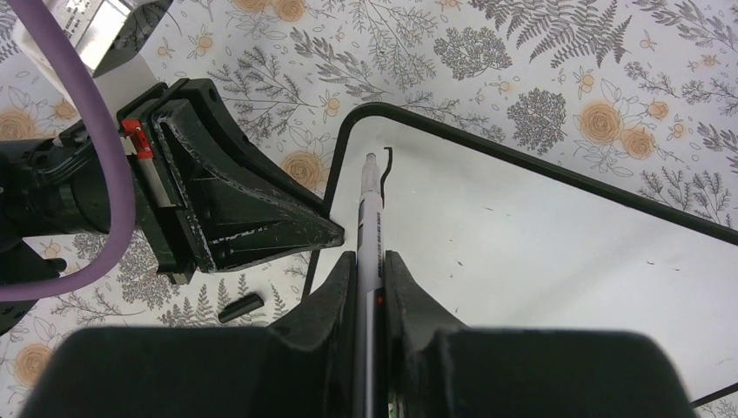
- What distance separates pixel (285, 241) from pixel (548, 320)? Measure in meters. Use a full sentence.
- The real-world distance between pixel (285, 241) and pixel (548, 320) is approximately 0.18 meters.
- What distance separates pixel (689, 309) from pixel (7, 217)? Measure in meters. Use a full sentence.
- The real-world distance between pixel (689, 309) and pixel (7, 217) is approximately 0.38 meters.
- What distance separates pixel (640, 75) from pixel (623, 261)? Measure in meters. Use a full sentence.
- The real-world distance between pixel (640, 75) and pixel (623, 261) is approximately 0.25 meters.
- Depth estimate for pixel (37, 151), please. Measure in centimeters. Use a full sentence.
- Looking through the camera, pixel (37, 151) is about 20 centimeters away.
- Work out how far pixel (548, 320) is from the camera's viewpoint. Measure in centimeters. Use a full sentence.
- Pixel (548, 320) lies at roughly 25 centimeters from the camera.
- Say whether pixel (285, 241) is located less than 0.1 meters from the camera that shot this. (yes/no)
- no
